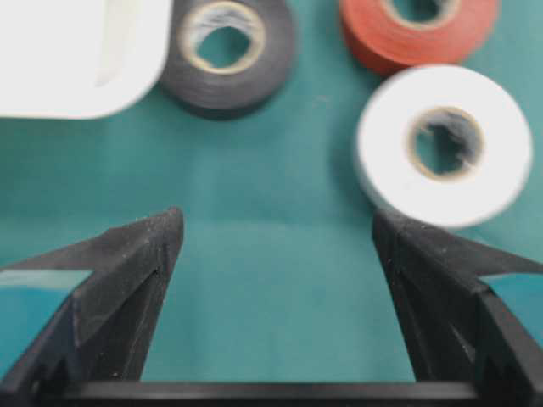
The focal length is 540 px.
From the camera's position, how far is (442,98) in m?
0.24

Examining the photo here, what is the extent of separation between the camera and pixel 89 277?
3.49 inches

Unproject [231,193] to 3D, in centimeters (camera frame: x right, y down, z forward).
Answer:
(-1.5, -0.3, 25.5)

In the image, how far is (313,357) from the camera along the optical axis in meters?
0.24

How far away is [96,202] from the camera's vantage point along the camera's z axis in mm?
253

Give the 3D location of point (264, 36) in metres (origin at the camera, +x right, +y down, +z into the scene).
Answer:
(0.000, -0.076, 0.252)

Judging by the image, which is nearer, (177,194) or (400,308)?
(400,308)

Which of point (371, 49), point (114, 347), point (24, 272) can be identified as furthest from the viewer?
point (371, 49)

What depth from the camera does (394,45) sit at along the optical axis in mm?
251

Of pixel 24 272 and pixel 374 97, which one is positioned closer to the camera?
pixel 24 272

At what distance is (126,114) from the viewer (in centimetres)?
26.2

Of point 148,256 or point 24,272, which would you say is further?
point 148,256

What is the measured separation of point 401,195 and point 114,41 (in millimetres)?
156

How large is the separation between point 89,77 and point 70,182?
53 mm

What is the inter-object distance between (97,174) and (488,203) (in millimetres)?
178

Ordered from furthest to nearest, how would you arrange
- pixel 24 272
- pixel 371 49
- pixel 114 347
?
pixel 371 49 → pixel 114 347 → pixel 24 272

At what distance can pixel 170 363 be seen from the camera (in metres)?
0.24

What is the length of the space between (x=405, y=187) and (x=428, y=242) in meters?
0.13

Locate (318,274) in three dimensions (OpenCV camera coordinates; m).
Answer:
(0.025, 0.034, 0.248)

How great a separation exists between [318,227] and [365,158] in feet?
0.13

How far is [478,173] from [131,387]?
0.672ft

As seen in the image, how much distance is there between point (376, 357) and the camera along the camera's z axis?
241mm

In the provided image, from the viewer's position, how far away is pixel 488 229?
0.831 feet
